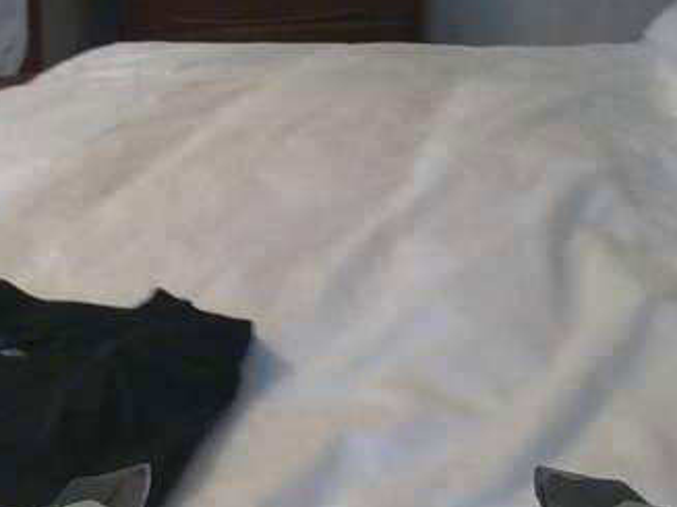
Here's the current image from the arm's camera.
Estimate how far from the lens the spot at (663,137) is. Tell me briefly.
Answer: Looks like 85.8 cm.
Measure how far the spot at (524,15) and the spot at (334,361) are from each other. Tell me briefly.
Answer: Best guess: 304.1 cm.
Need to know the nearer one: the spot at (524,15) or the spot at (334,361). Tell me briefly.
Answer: The nearer one is the spot at (334,361).
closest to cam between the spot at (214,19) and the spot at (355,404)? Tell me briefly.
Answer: The spot at (355,404), I think.
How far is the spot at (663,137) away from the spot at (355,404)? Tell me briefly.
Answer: About 57.4 cm, straight-line.
